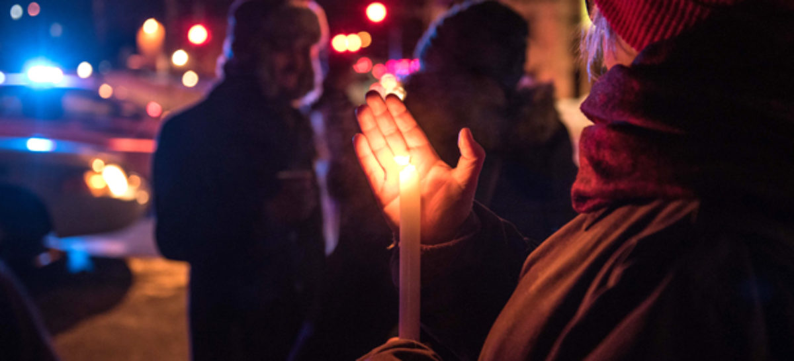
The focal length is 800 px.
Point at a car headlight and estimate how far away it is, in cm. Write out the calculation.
Position in the image: (114, 182)
Endpoints: (85, 171), (148, 195)
Span in the image = √((148 - 85)² + (195 - 171)²) = 67 px
Physical span ≈ 38.3 cm
Distance from the camera = focal length · physical span / span in the image = 800 · 38.3 / 67 = 457.3 cm
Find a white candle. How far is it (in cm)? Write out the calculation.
Position in the image: (409, 254)
Endpoints: (409, 165), (409, 338)
Span in the image = 338 - 165 = 173 px
Physical span ≈ 20.5 cm
Distance from the camera = focal length · physical span / span in the image = 800 · 20.5 / 173 = 94.8 cm
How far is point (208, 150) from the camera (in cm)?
194.4
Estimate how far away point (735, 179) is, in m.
0.829
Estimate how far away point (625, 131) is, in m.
0.890
